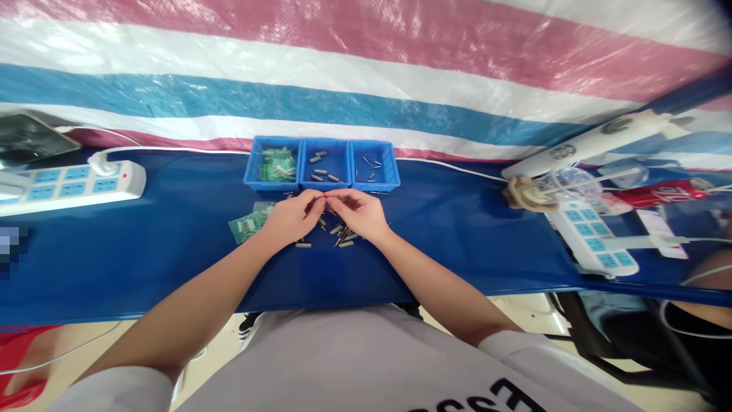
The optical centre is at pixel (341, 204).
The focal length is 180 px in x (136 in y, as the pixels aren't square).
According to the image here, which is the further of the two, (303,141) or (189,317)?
(303,141)

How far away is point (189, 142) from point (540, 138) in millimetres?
743

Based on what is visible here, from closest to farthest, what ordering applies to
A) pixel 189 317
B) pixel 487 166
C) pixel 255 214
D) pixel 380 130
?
pixel 189 317, pixel 255 214, pixel 380 130, pixel 487 166

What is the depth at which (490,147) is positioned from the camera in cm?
40.9

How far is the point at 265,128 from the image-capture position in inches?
13.82

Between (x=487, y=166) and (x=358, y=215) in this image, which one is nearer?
(x=358, y=215)

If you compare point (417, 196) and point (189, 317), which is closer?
point (189, 317)

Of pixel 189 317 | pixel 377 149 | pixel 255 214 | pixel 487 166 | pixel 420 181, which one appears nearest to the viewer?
pixel 189 317

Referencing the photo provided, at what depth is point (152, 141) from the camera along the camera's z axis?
1.258 feet

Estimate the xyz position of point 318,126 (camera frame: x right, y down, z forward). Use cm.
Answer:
(-4.7, -20.9, 36.3)

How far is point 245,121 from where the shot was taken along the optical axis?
33.4cm

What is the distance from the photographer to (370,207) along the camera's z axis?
0.932ft

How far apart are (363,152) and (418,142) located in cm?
12.9

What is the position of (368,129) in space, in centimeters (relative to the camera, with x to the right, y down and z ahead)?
(5.5, -20.9, 38.0)

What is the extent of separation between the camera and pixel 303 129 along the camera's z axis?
36.6cm

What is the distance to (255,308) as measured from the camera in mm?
316

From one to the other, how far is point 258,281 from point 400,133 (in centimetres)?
47.8

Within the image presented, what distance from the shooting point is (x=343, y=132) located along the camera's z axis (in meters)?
0.39

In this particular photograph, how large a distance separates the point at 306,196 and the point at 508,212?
538 millimetres

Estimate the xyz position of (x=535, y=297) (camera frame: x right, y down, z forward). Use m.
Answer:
(1.190, 0.758, 1.111)

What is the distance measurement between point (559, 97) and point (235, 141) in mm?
582

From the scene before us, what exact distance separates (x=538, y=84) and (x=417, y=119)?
169 mm

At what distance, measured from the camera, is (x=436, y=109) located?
32.4 centimetres
